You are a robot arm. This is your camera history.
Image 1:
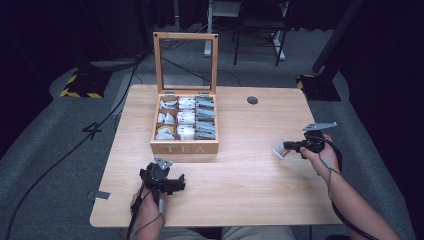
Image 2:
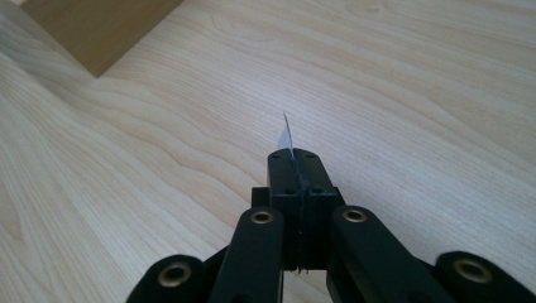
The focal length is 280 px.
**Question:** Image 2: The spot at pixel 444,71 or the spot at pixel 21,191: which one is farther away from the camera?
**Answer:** The spot at pixel 21,191.

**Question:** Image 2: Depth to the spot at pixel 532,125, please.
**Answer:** ~15.4 centimetres.

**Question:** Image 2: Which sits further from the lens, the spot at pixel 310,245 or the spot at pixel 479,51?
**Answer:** The spot at pixel 479,51.

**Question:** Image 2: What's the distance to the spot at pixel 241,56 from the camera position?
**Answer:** ~22.9 centimetres.

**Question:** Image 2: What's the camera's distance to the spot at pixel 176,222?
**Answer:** ~17.1 centimetres.

